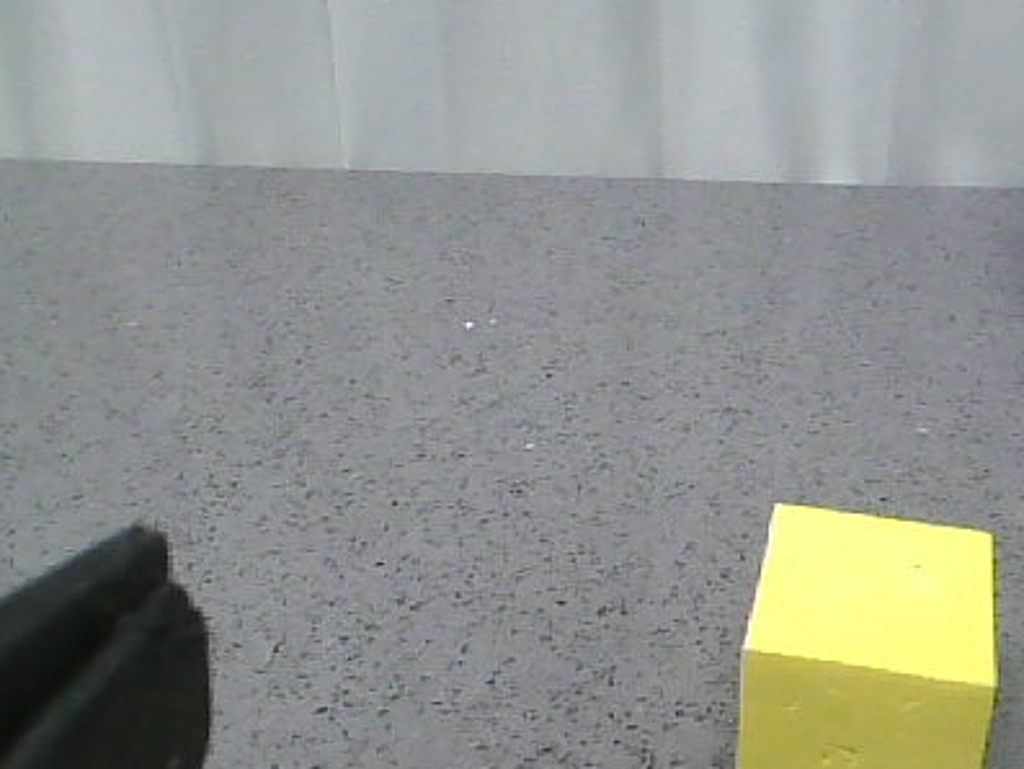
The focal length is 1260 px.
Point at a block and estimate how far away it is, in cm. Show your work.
Location: (870, 659)
Edges: (744, 655), (993, 701)
Size in pixels = sqrt((993 - 744)**2 + (701 - 655)**2) = 253 px
Real size ~ 5.9 cm
Distance = focal length * real size / size in pixels = 1260 * 5.9 / 253 = 29.4 cm
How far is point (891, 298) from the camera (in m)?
0.600
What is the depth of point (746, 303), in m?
0.594
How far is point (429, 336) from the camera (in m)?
0.563
